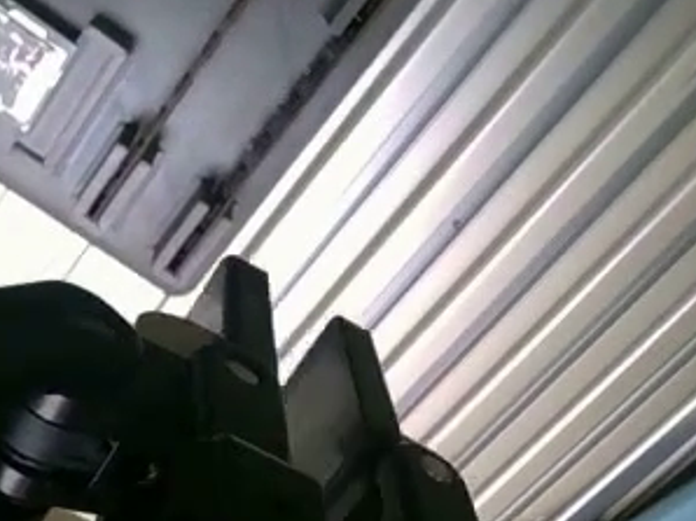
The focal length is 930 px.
**Question:** The spot at pixel (80,106) nearer to the lens than the spot at pixel (613,505)?
**Answer:** Yes

**Question:** The spot at pixel (181,452) nearer to the lens than the spot at pixel (150,220)?
**Answer:** Yes

**Question:** The spot at pixel (627,82) nearer to the lens than the spot at pixel (115,384)?
**Answer:** No

